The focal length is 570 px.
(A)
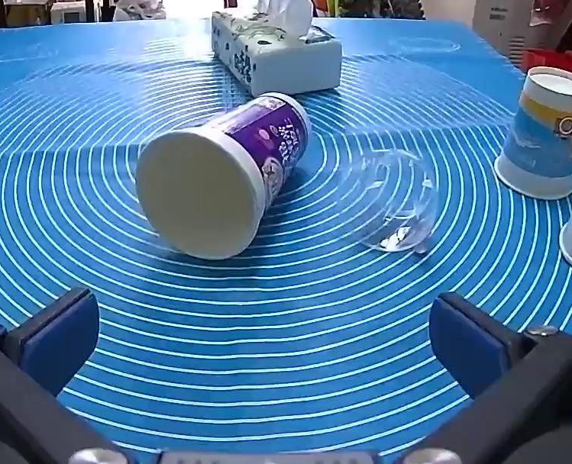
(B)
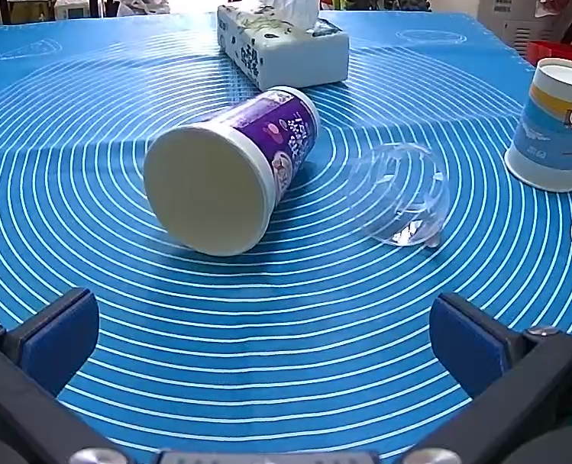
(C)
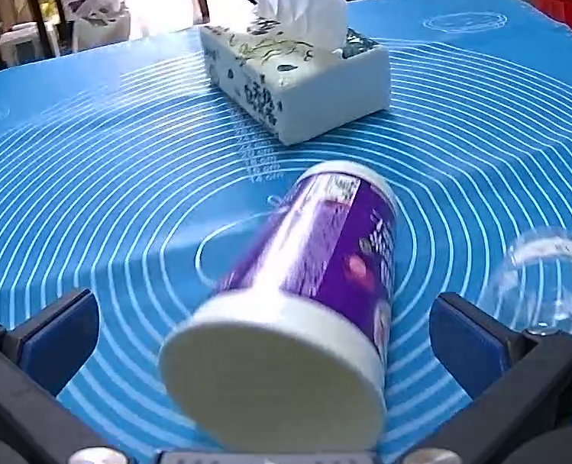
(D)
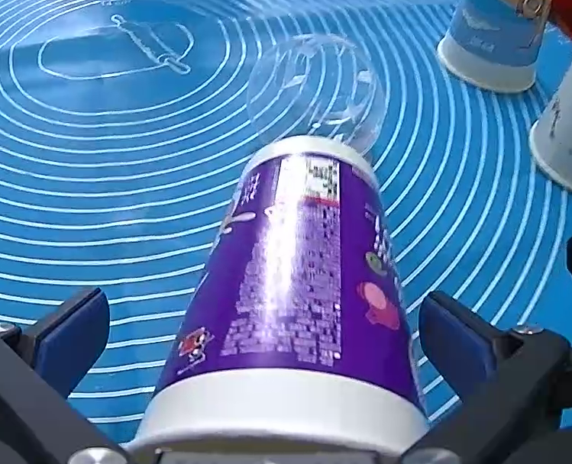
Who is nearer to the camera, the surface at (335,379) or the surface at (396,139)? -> The surface at (335,379), by the look of it.
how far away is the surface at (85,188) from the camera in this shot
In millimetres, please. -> Looks like 247 mm.
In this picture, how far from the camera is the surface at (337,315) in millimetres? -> Maybe 115 mm.
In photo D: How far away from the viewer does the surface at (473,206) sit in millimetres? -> 263 mm or so.
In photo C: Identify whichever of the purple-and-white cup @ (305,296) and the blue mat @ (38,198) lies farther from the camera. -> The blue mat, I'd say.
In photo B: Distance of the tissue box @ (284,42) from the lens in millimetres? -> 482 mm.
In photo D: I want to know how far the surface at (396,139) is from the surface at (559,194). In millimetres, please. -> They're about 92 mm apart.
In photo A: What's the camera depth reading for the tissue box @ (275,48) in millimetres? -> Its depth is about 487 mm.
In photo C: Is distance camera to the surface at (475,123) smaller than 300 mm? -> no
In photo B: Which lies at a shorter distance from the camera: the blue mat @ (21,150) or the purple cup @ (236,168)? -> The purple cup is closest.
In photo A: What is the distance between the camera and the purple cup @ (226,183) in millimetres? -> Depth: 308 mm.
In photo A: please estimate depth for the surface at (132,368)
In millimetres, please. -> I'd estimate 275 mm.
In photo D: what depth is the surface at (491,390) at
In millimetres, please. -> The depth is 81 mm.
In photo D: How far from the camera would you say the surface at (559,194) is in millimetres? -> That's 274 mm.
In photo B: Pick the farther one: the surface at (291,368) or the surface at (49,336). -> The farther one is the surface at (291,368).
